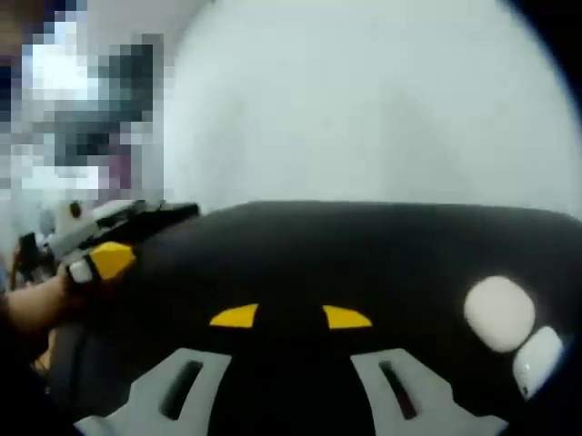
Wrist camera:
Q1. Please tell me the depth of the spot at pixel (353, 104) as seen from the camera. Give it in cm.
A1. 42.8 cm

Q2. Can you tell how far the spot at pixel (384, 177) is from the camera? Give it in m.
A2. 0.450 m

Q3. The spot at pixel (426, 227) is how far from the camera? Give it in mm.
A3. 238 mm

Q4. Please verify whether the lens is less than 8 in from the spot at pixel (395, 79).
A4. no

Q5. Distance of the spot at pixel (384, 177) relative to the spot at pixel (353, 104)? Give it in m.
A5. 0.214 m

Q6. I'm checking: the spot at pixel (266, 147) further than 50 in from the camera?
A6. no

